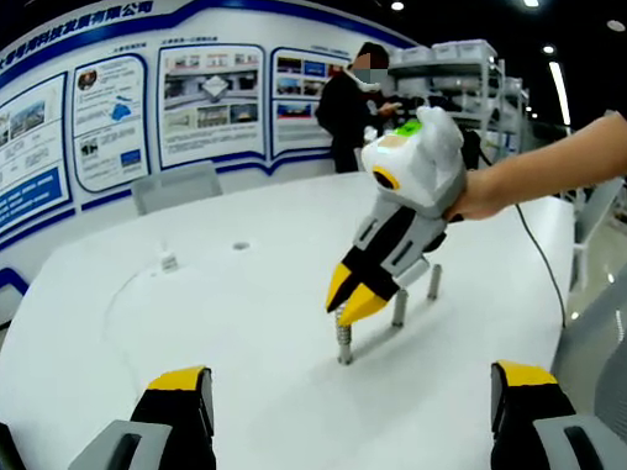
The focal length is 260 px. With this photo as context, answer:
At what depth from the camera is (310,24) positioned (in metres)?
2.040

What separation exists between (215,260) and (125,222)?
642mm

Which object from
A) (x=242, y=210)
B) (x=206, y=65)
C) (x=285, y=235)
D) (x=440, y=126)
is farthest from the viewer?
(x=206, y=65)

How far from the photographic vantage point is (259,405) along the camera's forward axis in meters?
0.222

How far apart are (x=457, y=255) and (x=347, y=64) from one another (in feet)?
9.047

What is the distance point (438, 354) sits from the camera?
0.865ft

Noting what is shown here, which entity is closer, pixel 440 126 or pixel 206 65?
pixel 440 126

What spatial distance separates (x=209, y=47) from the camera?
1660 millimetres

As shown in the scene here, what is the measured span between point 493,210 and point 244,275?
403 millimetres

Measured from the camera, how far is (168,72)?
156.1cm

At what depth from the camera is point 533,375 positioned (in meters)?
0.064

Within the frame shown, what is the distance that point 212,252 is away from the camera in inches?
22.03

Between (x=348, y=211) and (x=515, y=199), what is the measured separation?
587 millimetres

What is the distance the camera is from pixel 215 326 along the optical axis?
1.105ft

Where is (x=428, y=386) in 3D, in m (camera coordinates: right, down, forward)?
(0.118, 0.162, 0.224)

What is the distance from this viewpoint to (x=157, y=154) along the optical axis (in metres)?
1.764

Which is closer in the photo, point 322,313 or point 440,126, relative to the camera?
point 440,126

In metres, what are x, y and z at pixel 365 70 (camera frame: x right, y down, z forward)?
(0.303, -1.067, 1.431)

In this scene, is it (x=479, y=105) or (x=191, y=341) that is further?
(x=479, y=105)

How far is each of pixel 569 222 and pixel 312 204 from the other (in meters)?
1.026

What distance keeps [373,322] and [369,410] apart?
0.445ft

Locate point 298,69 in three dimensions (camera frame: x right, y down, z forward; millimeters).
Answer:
(-198, -1609, 2192)

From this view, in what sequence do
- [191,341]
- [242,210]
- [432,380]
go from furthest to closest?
[242,210] → [191,341] → [432,380]
